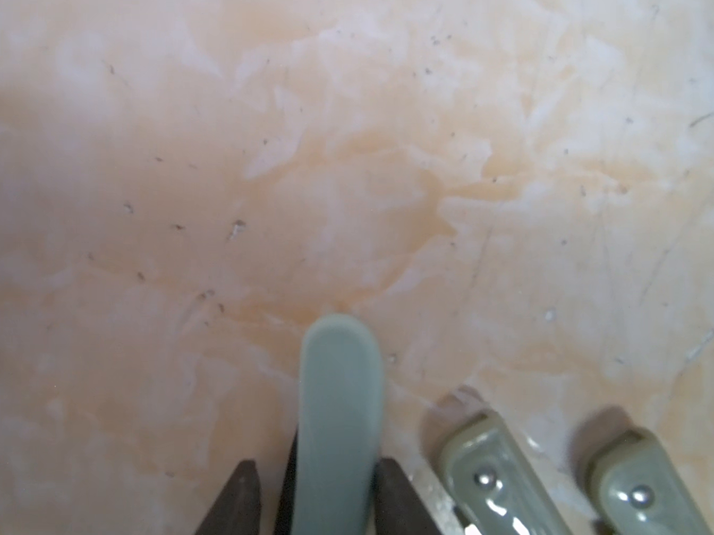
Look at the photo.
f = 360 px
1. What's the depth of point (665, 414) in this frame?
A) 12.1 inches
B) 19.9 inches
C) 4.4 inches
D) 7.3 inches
C)
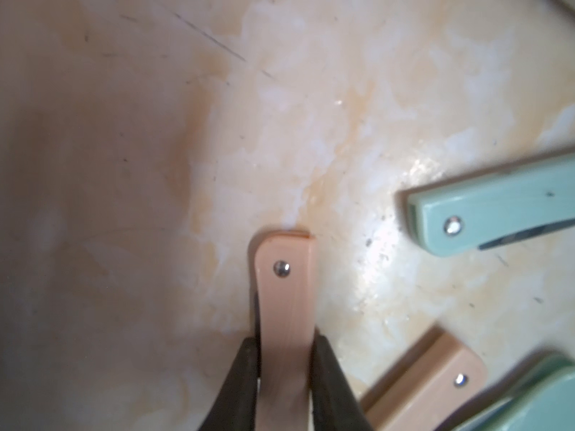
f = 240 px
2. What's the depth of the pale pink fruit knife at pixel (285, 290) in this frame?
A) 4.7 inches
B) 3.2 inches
B)
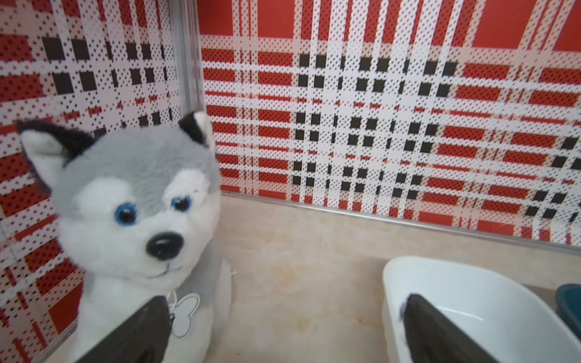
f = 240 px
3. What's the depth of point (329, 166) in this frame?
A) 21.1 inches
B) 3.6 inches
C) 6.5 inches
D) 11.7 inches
A)
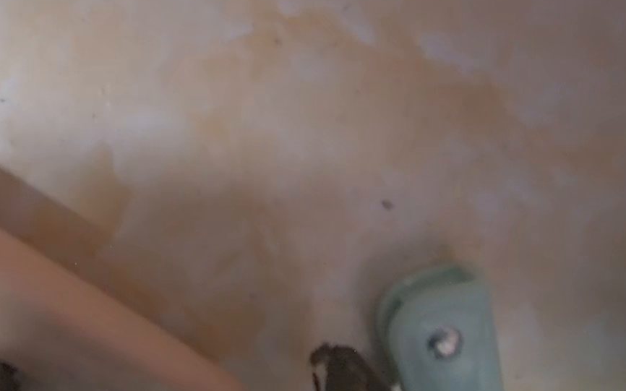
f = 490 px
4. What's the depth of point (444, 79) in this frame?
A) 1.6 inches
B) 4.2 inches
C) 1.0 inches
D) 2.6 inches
B)
